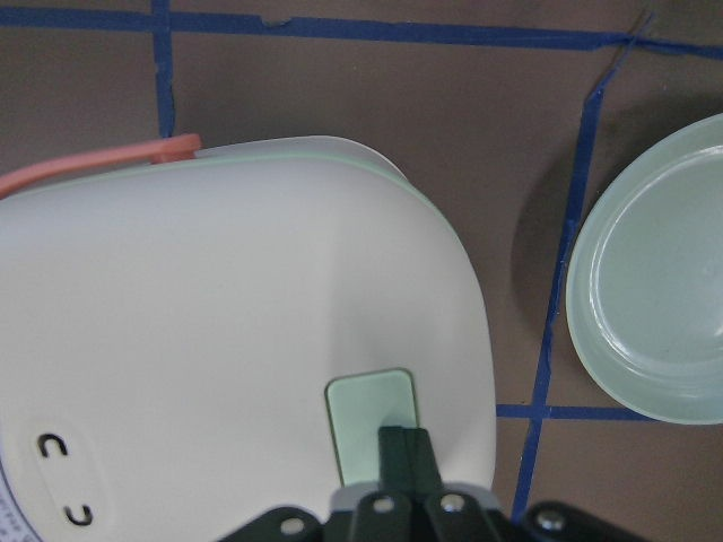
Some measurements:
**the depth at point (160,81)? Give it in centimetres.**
29.5 centimetres

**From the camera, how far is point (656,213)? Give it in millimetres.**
313 millimetres

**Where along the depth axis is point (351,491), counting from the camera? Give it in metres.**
0.147 metres

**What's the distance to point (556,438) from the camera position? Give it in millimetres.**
374 millimetres

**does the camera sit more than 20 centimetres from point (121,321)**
no

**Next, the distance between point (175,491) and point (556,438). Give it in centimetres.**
29.4 centimetres

